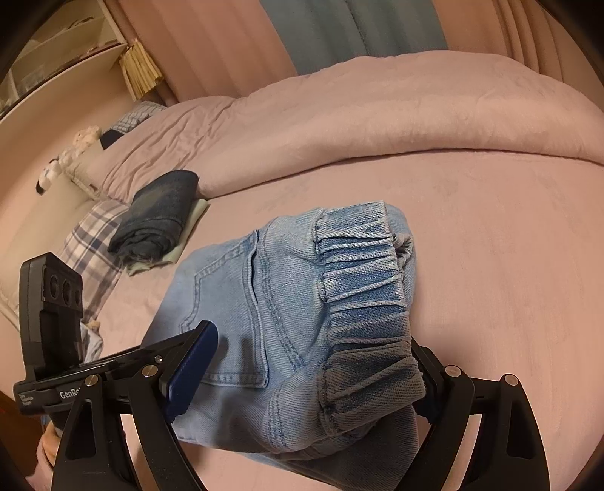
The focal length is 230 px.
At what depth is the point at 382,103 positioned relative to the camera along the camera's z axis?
1.049 ft

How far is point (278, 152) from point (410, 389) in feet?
1.382

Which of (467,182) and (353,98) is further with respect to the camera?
(353,98)

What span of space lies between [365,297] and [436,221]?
204 mm

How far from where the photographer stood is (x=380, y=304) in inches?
3.24

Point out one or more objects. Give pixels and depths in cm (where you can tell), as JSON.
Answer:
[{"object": "checked pillow", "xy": [94, 242]}, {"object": "shelf", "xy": [72, 49]}, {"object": "gathered waistband", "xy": [362, 272], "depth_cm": 8.7}, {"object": "small stuffed toy", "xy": [64, 159]}, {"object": "pale cloth", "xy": [189, 230], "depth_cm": 45.6}]

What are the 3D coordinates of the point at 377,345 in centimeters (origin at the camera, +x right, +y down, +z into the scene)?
(2.8, 3.2, 7.8)

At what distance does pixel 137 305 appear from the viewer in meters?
0.389

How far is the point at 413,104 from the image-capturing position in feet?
0.951

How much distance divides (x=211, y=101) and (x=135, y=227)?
862mm

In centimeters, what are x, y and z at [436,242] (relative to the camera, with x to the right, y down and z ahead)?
(14.2, -1.6, 21.6)

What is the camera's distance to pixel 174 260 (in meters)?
0.418

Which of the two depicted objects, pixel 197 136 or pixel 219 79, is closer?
pixel 197 136

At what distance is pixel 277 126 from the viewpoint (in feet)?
1.472

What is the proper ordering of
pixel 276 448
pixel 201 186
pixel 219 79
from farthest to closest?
1. pixel 219 79
2. pixel 201 186
3. pixel 276 448

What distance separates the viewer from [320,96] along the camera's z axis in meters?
0.552

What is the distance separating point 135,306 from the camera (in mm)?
392

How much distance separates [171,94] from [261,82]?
24.93 inches
